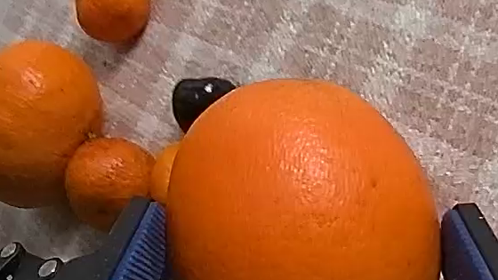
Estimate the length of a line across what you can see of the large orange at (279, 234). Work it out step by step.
True size ≈ 5.9 cm
Endpoints: (168, 234), (438, 234)
Size in the image = 438 − 168 = 270 px
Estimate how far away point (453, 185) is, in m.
0.15
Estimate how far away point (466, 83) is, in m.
0.16
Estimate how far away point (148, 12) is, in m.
0.25
